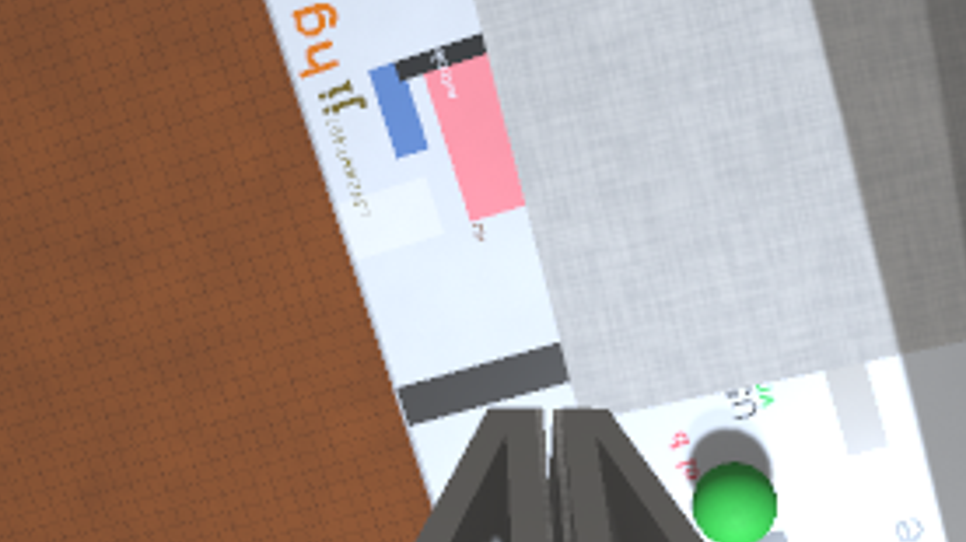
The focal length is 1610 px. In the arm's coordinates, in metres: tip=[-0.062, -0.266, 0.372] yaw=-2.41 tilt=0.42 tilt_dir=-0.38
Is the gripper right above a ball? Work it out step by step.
Ball: at (733, 505)
Going straight down, the gripper lands at: (696, 171)
Gap right in the picture: about 0.016 m
Gap up in the picture: about -0.093 m
Picture right, in the arm's axes = (cos(yaw), sin(yaw)) = (cos(-2.41), sin(-2.41)) = (-0.744, -0.668)
Picture up, in the arm's axes = (-sin(yaw), cos(yaw)) = (0.668, -0.744)
Move = gap right * picture right + gap up * picture up = 0.016 * (-0.744, -0.668) + (-0.093) * (0.668, -0.744) = (-0.074, 0.059) m
New position = tip + move = (-0.062, -0.266) + (-0.074, 0.059) = (-0.136, -0.207) m
Distance to move = sqrt((-0.074)^2 + 0.059^2) = 0.095 m
Lined up (within 0.02 m)? 0.095 >= 0.02, so no
